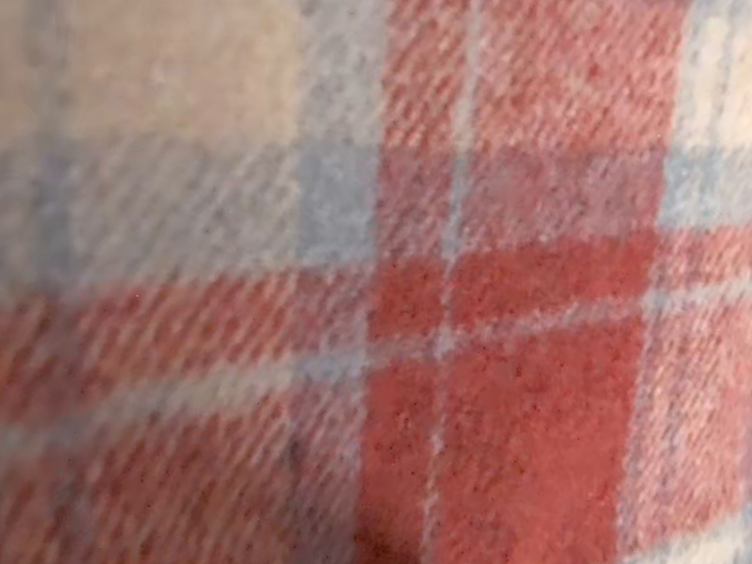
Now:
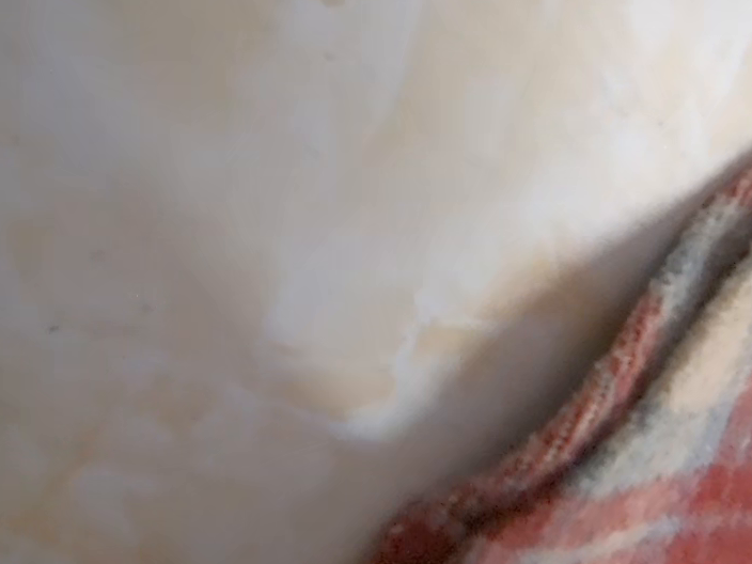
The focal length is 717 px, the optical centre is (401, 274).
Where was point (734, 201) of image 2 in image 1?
out of view
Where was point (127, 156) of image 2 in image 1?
out of view
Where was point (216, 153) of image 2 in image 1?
out of view
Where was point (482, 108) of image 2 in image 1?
out of view
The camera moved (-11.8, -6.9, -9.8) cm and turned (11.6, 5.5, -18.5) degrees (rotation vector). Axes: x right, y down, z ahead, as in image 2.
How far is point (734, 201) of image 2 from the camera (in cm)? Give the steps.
Same point in image 1: out of view, so can't triangulate
Depth by eye ≈ 11.5 cm
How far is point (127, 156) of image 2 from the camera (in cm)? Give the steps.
Same point in image 1: out of view, so can't triangulate
Depth by eye ≈ 6.3 cm
